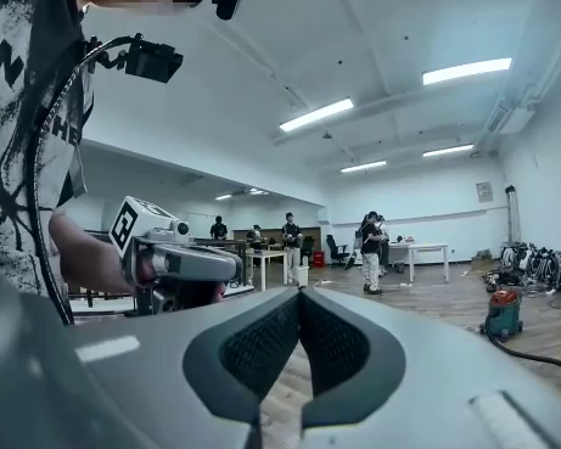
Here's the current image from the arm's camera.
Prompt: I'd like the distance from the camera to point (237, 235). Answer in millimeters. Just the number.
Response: 6880

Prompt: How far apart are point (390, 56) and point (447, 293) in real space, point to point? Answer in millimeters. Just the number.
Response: 3815

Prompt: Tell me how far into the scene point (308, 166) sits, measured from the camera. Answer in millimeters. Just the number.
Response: 5354

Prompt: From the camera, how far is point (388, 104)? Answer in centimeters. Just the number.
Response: 254.5

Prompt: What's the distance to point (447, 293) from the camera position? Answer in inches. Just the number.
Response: 87.6

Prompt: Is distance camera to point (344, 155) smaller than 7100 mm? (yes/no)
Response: yes

